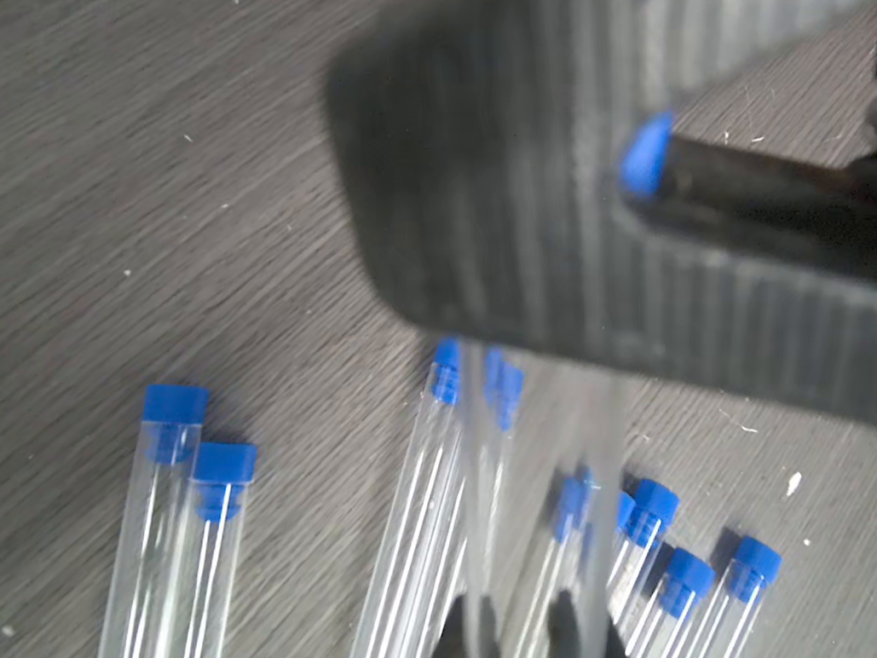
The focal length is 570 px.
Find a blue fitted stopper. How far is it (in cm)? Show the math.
Pixel: (686, 584)
Edge pixels: (670, 614), (698, 557)
Span in pixels = √((698 - 670)² + (614 - 557)²) = 64 px
Actual span ≈ 2.2 cm
Distance from the camera = focal length · actual span / span in pixels = 570 · 2.2 / 64 = 19.6 cm
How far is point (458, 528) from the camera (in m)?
0.194
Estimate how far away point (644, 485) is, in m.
0.212
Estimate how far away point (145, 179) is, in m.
0.180
